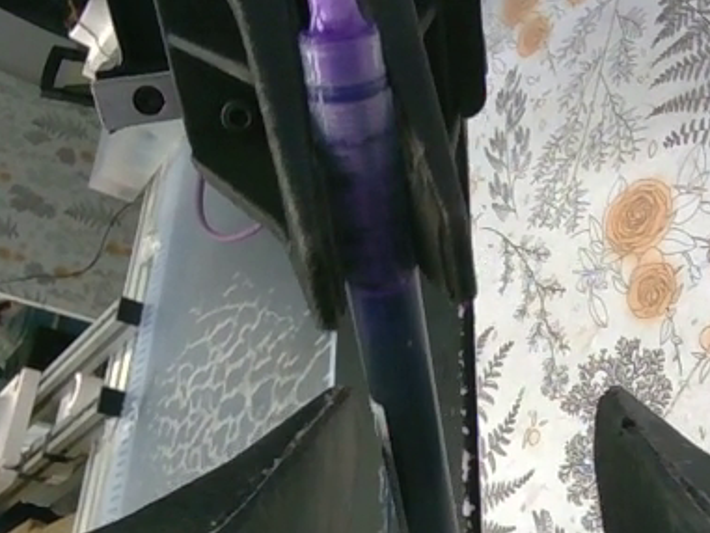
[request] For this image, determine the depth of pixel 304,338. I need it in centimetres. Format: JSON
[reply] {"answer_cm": 59.2}
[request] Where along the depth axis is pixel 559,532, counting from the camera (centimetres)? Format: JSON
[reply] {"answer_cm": 34.2}
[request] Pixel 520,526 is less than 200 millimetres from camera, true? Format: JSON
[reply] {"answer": false}
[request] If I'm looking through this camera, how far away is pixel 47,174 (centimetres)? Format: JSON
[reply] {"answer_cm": 250.4}
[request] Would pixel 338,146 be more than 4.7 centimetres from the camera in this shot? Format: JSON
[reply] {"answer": true}
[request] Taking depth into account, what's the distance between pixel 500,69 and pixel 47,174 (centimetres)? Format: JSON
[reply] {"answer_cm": 221.8}
